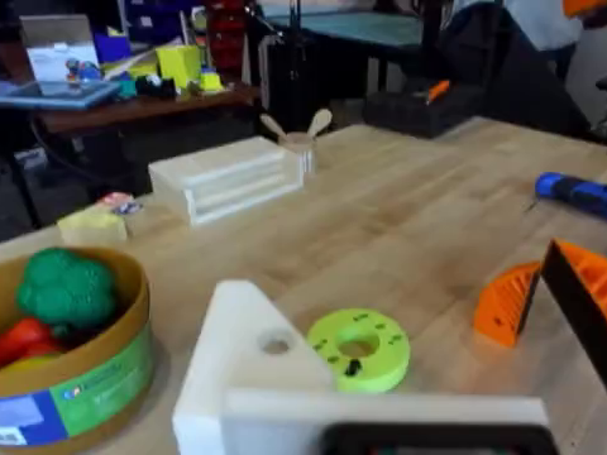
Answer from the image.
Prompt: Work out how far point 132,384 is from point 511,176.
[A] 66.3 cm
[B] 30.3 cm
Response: [A] 66.3 cm

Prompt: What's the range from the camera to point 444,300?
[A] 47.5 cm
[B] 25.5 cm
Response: [A] 47.5 cm

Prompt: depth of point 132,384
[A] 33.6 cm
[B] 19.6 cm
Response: [A] 33.6 cm

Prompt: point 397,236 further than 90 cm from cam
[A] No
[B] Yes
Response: [A] No

